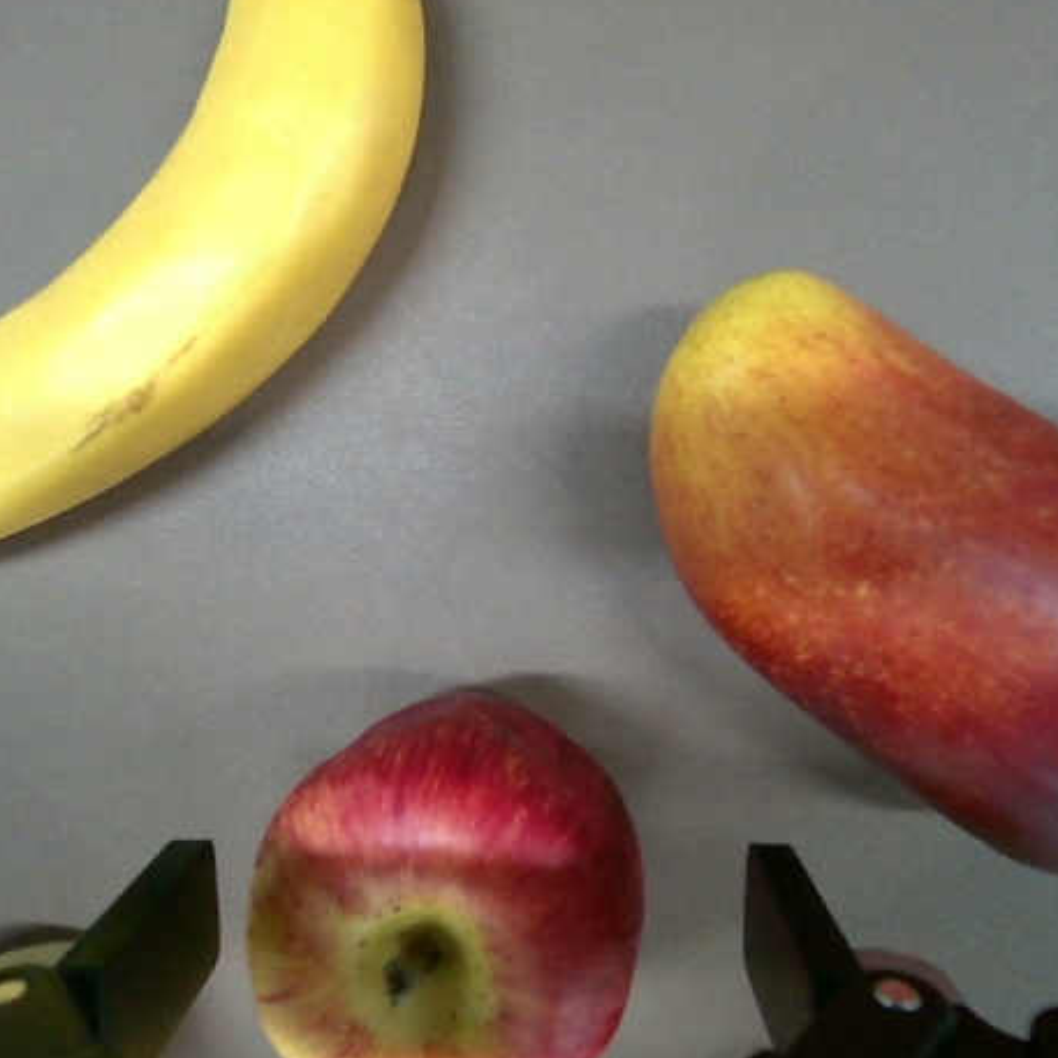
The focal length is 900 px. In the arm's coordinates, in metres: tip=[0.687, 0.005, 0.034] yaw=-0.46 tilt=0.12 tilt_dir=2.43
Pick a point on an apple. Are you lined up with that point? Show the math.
Apple: pixel (447, 901)
Spot straight below the gripper: (481, 893)
Offset right in the picture ≈ -0.001 m
Offset up in the picture ≈ 0.009 m
Picture right, in the arm's axes = (cos(yaw), sin(yaw)) = (cos(-0.46), sin(-0.46)) = (0.896, -0.444)
Picture up, in the arm's axes = (-sin(yaw), cos(yaw)) = (0.444, 0.896)
Move = offset right * picture right + offset up * picture up = -0.001 * (0.896, -0.444) + 0.009 * (0.444, 0.896) = (0.003, 0.009) m
Goal = tip + move = (0.687, 0.005) + (0.003, 0.009) = (0.690, 0.014) m
Distance to move = sqrt(0.003^2 + 0.009^2) = 0.009 m
Lined up (within 0.02 m)? 0.009 < 0.02, so yes
